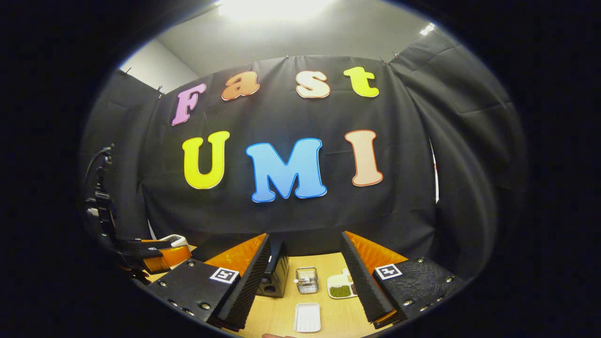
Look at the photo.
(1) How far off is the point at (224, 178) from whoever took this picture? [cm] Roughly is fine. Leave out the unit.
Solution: 67
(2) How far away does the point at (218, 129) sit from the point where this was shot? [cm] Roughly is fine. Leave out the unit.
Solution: 67
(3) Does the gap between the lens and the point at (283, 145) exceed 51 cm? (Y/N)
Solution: Y
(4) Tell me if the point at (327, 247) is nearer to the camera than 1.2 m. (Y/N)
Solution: Y
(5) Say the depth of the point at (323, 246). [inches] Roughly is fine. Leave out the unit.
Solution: 26
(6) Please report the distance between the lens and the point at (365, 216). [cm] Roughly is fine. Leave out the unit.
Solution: 67
